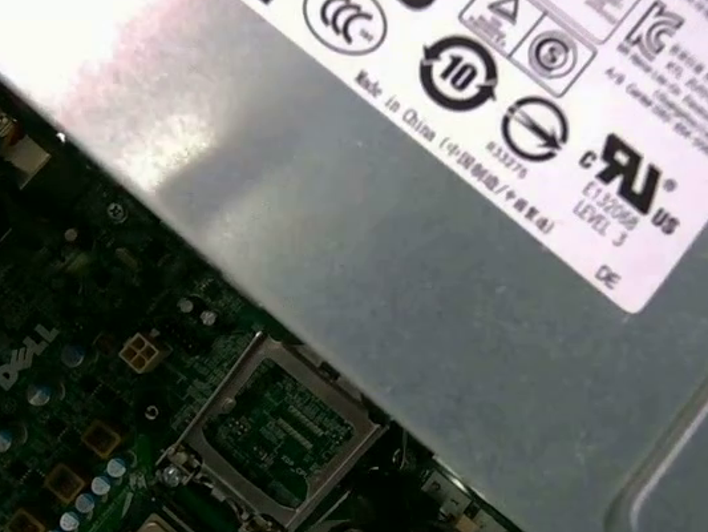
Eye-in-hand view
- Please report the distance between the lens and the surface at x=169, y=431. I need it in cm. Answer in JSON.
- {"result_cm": 17.8}
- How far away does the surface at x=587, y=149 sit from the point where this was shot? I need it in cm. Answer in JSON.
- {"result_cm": 4.7}
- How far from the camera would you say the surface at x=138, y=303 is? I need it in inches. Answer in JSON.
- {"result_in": 7.2}
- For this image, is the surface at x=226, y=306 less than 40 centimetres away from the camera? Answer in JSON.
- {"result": true}
